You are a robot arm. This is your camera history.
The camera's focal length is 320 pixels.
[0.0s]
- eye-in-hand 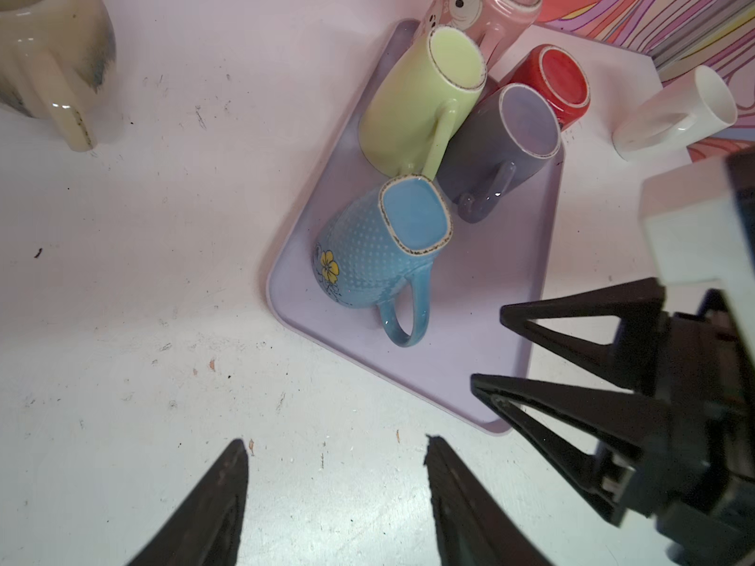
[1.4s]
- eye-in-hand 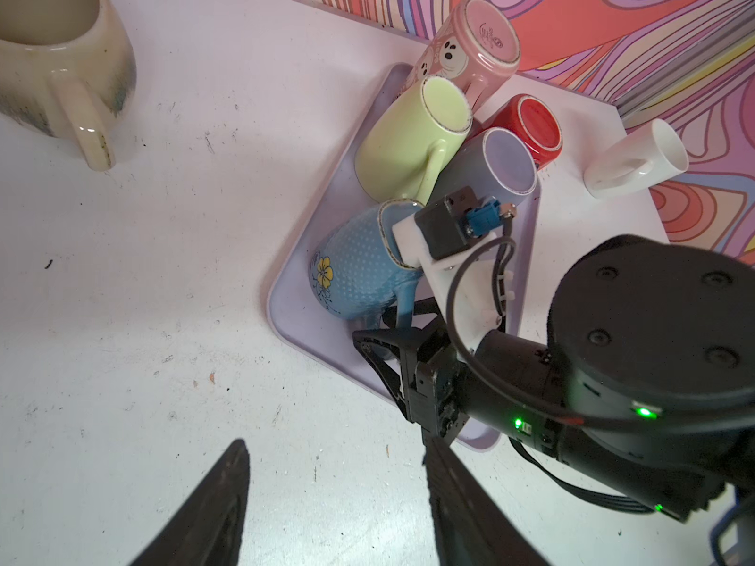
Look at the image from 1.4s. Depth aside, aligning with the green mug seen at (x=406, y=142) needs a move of seven centimetres right and six centimetres up.
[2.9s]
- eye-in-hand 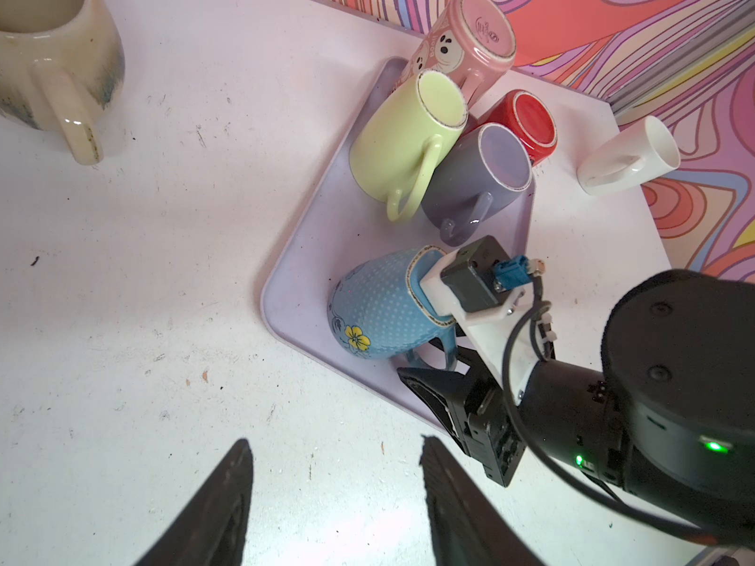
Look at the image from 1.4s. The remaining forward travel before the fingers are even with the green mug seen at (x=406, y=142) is twenty-four centimetres.
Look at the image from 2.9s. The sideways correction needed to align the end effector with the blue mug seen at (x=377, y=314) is three centimetres right.
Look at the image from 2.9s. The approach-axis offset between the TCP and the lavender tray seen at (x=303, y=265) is twenty-one centimetres.
